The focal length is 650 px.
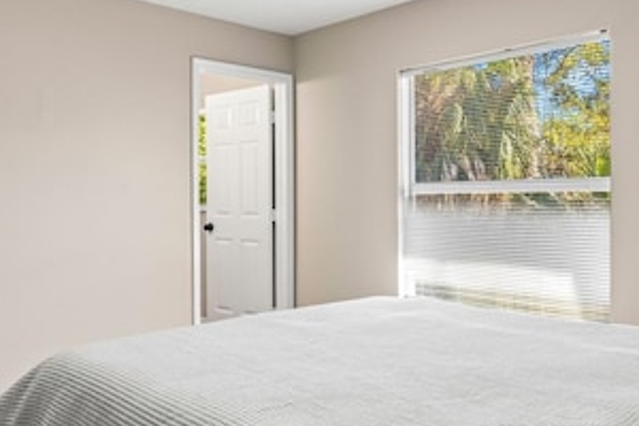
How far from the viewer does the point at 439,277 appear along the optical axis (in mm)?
4045

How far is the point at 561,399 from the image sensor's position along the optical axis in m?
1.41

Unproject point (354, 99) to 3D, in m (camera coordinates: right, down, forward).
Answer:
(0.23, -0.77, 4.41)

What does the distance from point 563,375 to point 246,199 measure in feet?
12.2

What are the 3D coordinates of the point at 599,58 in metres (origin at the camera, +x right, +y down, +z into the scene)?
(1.38, -0.77, 3.30)

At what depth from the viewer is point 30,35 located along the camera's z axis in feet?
11.4

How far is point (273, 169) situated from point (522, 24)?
2.08m

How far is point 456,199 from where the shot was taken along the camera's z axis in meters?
3.96

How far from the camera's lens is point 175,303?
414 cm

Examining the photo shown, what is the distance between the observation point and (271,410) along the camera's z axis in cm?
131

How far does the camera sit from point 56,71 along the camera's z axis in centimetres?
358

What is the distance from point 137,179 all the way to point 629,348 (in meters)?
2.91

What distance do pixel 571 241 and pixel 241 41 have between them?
2528 mm

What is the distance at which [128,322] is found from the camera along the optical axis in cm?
391

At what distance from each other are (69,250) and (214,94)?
233 centimetres

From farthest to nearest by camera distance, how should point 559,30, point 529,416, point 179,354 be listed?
1. point 559,30
2. point 179,354
3. point 529,416

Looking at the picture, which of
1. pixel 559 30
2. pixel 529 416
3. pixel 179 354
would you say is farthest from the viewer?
pixel 559 30

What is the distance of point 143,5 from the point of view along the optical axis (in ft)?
13.0

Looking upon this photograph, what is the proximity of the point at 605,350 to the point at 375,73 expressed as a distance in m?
2.77

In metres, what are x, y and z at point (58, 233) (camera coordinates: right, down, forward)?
(-1.46, 0.11, 3.60)

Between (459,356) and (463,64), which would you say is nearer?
(459,356)

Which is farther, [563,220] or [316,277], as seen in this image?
[316,277]

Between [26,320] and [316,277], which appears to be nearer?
[26,320]
